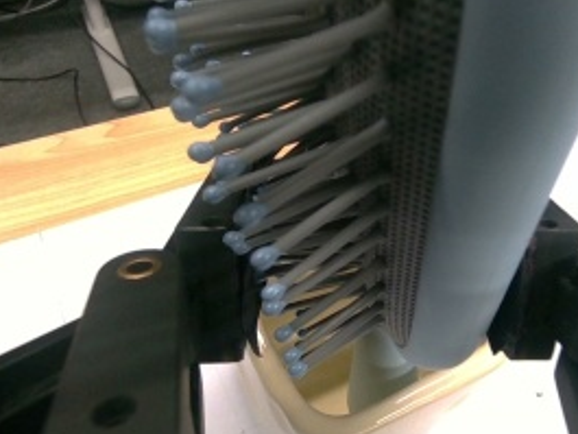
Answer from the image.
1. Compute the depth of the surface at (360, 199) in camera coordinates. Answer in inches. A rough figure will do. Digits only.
3
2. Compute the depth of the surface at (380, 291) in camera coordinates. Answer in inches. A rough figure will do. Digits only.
4
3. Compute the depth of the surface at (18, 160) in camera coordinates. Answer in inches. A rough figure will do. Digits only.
13
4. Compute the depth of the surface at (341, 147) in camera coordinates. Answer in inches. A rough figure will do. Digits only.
3
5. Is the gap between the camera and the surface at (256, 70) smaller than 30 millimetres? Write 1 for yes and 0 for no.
0
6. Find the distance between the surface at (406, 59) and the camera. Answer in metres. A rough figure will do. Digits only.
0.06
